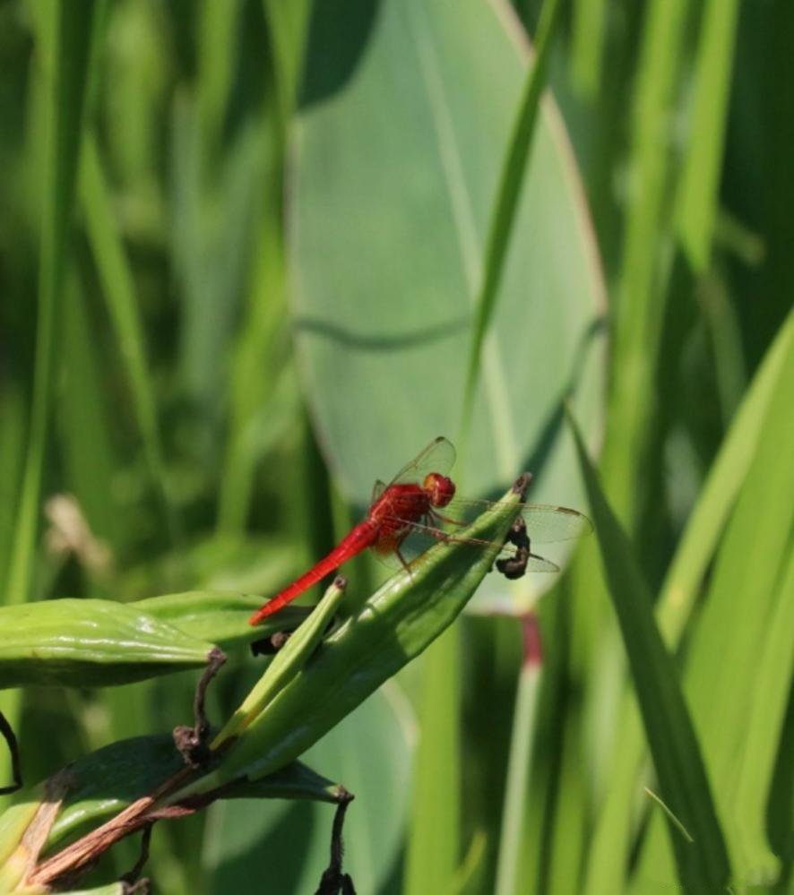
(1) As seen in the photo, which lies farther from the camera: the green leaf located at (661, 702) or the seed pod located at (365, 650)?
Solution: the green leaf
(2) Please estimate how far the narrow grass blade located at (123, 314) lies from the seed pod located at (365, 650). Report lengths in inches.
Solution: approx. 7.1 inches
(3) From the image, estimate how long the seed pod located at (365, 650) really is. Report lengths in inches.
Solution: approx. 2.2 inches
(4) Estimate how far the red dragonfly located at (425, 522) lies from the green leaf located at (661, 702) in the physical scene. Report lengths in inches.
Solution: approx. 1.8 inches
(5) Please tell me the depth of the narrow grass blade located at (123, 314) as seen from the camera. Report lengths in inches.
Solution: approx. 16.4 inches
